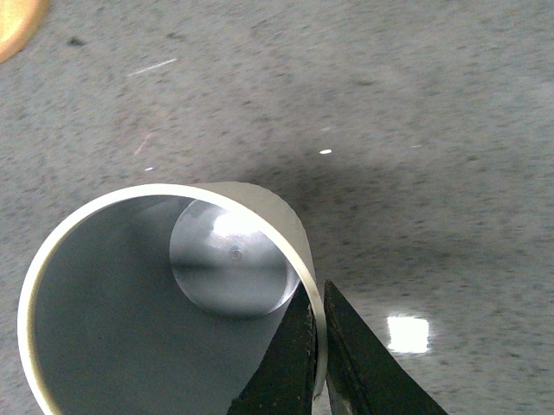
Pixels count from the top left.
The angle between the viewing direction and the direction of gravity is 12°.
